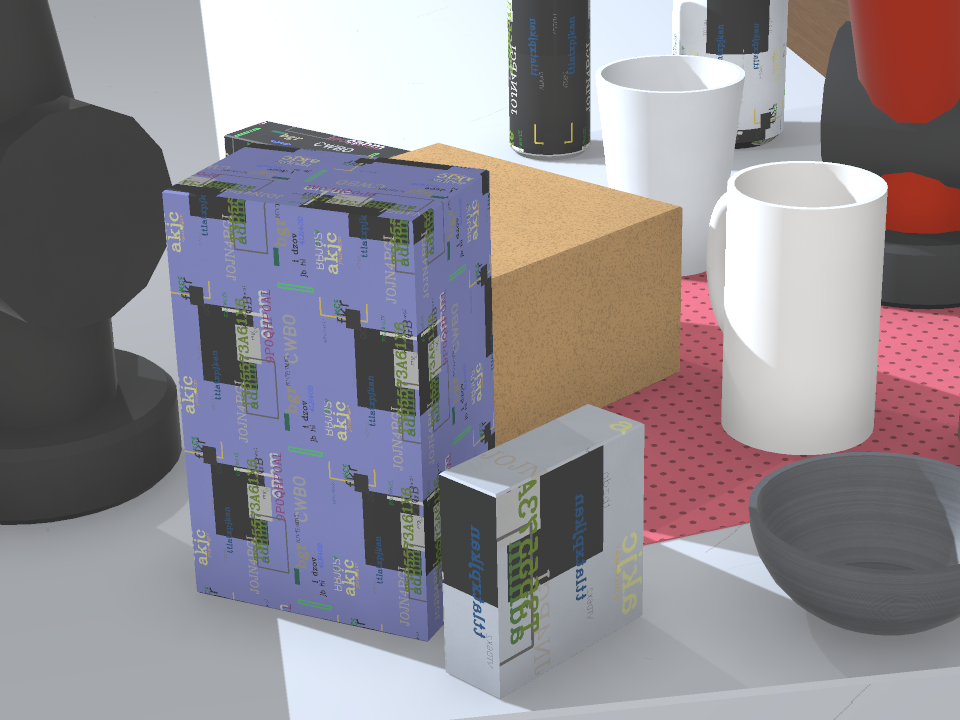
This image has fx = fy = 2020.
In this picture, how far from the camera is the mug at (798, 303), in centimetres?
By my estimate, the mug at (798, 303) is 86.6 centimeters from the camera.
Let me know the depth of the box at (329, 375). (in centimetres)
In camera coordinates, the box at (329, 375) has a depth of 72.7 centimeters.
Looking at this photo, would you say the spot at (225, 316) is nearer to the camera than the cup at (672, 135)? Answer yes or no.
yes
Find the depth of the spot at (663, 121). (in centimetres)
The range from the camera to the spot at (663, 121) is 106.0 centimeters.
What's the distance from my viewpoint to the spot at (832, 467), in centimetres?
The spot at (832, 467) sits 79.9 centimeters from the camera.
